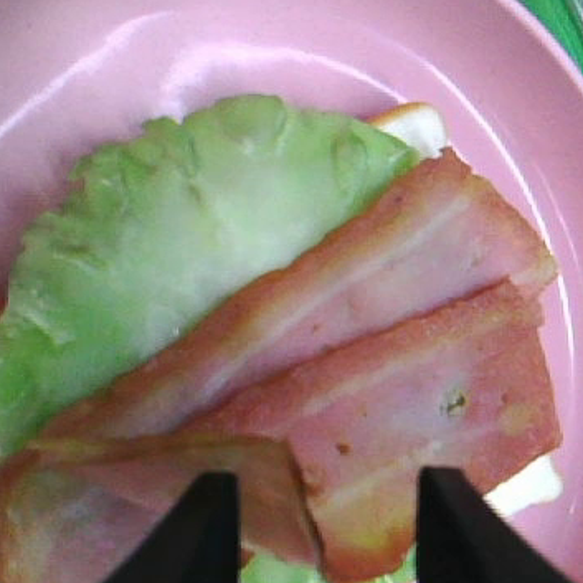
### In order to align with the round pink plate seen at (x=68, y=48), should the arm translate left or right?
(a) right (b) left
(b) left

### How far is the round pink plate seen at (x=68, y=48) beyond where the jaws currently end, along the gripper axis?
(a) 1.3 in (b) 0.7 in (c) 2.5 in
(c) 2.5 in

